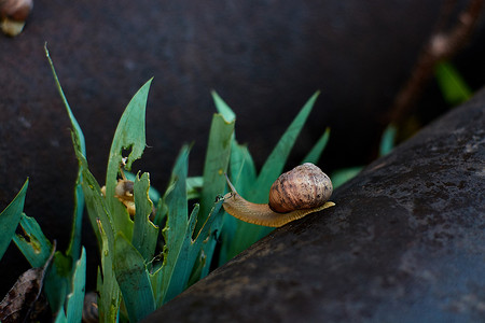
The length of the brown shell seen at (300,188) is about 3.1 centimeters.
